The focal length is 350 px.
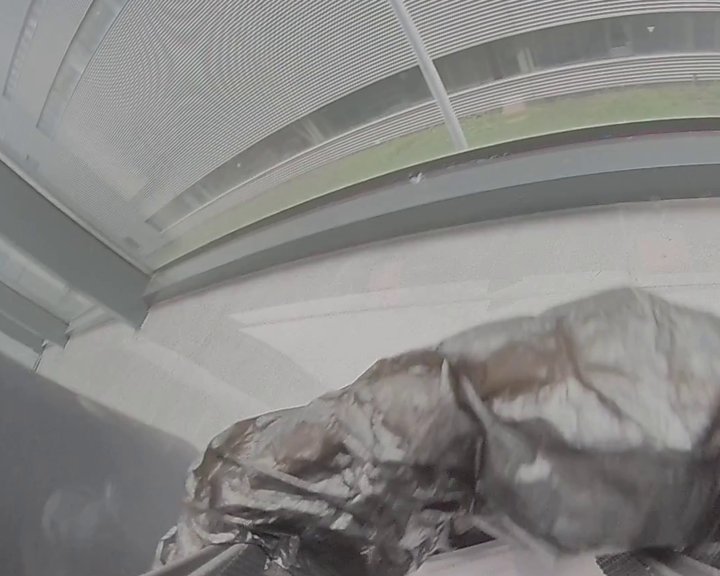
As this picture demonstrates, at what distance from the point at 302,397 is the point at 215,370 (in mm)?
221

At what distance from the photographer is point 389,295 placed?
441 millimetres

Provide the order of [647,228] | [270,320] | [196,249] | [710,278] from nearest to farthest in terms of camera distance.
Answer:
[710,278]
[647,228]
[270,320]
[196,249]

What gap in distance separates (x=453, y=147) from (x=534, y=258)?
0.632 feet

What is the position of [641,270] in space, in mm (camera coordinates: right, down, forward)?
(268, -29, 273)

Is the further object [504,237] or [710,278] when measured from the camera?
[504,237]

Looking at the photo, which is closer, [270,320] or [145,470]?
[145,470]

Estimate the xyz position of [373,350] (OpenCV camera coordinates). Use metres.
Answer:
(0.015, 0.072, 0.404)

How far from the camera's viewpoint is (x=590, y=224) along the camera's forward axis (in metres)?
0.338

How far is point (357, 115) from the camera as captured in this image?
0.451 m

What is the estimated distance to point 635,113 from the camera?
0.313 meters

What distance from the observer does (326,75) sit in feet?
1.342

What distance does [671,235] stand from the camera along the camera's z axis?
27.4 centimetres

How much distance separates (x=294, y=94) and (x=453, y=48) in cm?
20.6

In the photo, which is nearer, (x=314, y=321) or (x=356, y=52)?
(x=356, y=52)

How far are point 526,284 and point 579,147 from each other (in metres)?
0.190

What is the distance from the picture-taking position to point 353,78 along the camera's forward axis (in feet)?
1.333

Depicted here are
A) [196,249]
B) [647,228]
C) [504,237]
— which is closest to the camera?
[647,228]

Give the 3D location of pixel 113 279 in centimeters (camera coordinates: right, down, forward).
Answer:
(-66.1, -4.5, 87.1)

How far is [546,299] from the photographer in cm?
32.0

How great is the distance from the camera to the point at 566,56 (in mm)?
302

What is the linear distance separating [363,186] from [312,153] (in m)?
0.090

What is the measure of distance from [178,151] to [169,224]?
231 mm
